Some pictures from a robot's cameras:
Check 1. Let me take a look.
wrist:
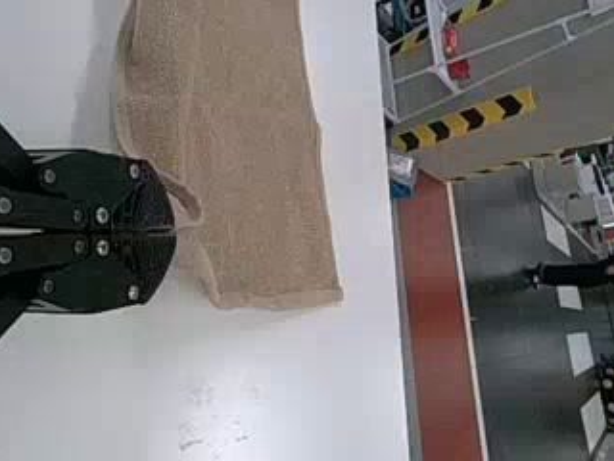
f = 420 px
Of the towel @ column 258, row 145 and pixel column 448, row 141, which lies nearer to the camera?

The towel @ column 258, row 145

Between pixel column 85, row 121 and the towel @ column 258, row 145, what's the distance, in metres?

0.164 metres

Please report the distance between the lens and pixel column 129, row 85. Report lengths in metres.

0.313 metres

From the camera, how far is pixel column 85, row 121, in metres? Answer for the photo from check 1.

0.288 metres

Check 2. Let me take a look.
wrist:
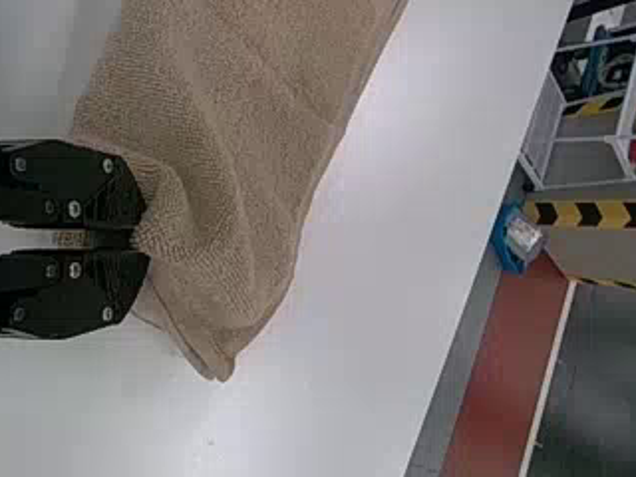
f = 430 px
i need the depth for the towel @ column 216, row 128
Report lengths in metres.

0.244 metres

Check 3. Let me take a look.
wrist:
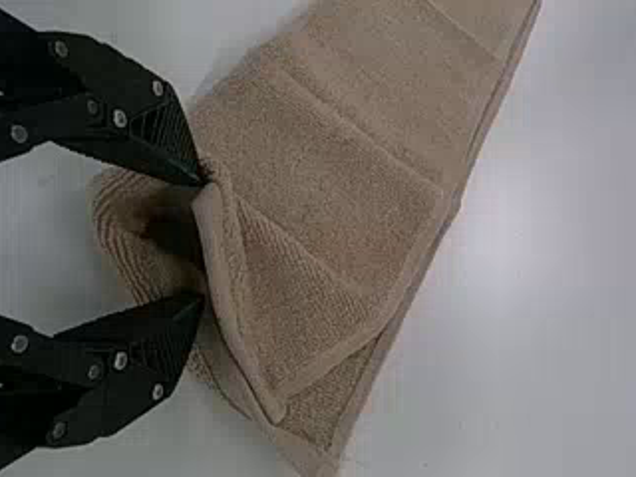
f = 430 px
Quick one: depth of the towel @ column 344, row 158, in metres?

0.275 metres

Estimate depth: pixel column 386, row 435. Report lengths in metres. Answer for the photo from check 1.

0.476 metres

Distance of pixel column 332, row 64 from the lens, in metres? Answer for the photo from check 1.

0.564 metres

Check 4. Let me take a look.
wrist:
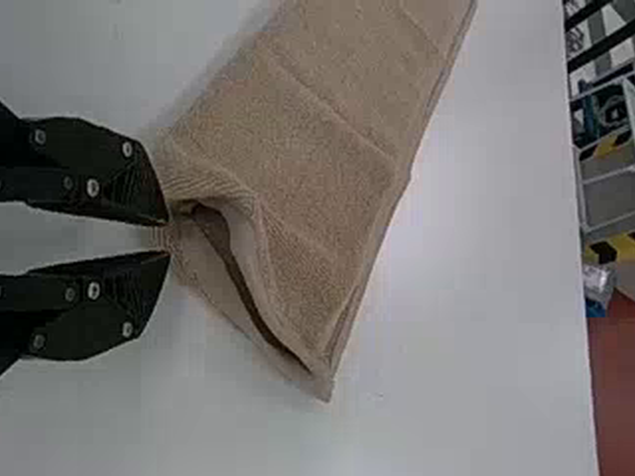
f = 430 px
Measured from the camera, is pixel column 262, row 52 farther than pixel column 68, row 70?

Yes

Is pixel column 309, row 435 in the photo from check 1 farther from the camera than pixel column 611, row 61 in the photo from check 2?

No

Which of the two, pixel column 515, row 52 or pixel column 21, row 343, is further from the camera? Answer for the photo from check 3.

Pixel column 515, row 52

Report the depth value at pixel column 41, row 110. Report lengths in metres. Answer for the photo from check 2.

0.200 metres

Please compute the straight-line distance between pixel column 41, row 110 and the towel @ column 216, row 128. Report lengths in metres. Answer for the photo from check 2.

0.087 metres

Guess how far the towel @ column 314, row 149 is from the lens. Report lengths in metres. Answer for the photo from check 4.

0.318 metres

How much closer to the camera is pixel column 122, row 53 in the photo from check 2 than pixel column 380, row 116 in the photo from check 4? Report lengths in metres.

0.161 metres

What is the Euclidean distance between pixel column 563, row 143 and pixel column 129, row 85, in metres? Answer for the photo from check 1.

2.784 metres

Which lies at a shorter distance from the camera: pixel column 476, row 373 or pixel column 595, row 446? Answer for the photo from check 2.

Pixel column 476, row 373

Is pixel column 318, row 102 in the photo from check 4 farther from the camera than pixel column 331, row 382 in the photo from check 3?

Yes

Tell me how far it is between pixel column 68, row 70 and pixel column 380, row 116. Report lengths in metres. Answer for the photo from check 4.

0.235 metres

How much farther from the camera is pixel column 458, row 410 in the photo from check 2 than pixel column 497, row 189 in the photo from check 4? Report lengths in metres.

1.564 metres

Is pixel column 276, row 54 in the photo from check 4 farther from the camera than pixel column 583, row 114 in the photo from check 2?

No

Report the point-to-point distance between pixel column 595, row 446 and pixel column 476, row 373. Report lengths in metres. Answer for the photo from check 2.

2.061 metres

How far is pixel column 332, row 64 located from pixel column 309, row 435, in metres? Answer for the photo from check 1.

0.454 metres

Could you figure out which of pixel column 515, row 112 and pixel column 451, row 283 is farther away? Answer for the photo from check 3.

Pixel column 515, row 112

